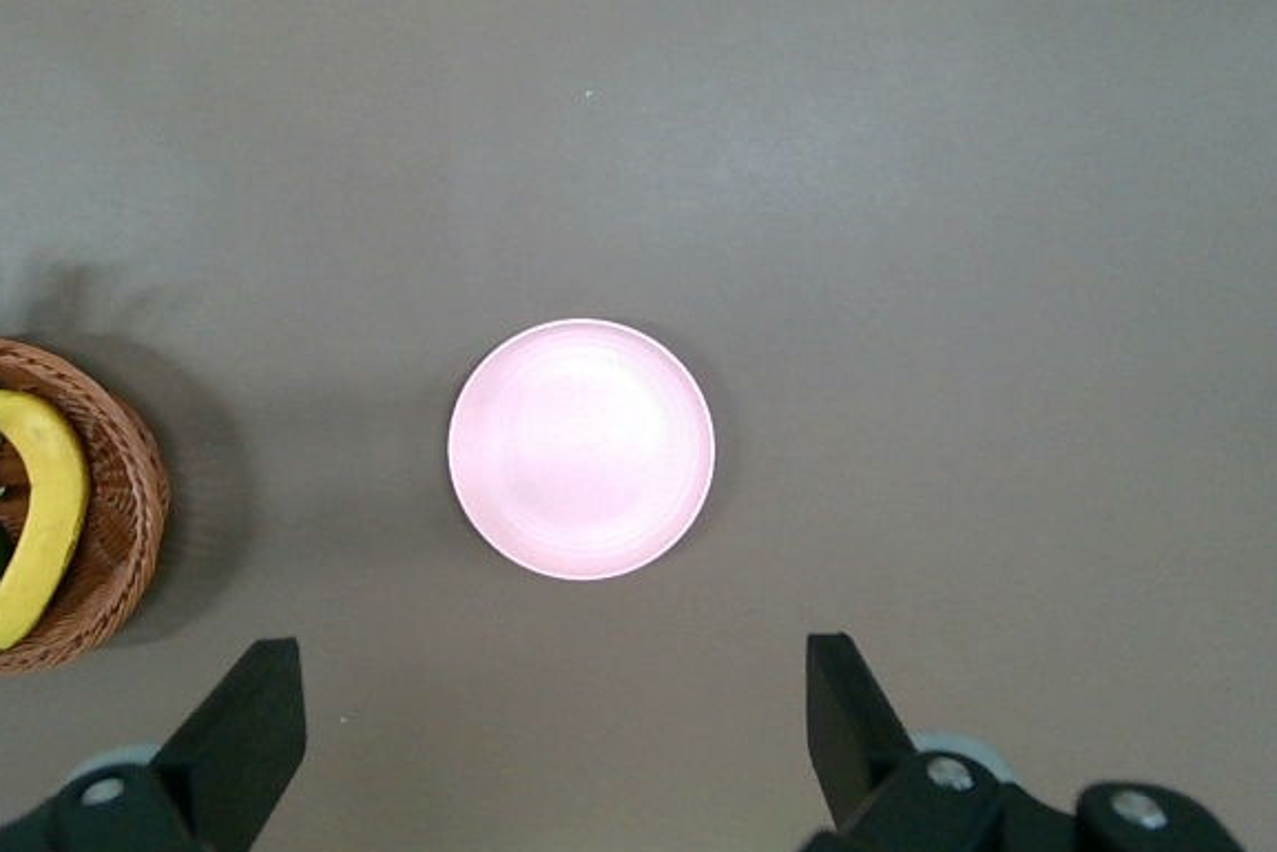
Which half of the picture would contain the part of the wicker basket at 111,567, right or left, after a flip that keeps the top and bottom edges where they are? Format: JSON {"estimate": "right"}
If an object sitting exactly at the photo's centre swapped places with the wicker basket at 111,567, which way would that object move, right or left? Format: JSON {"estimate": "left"}
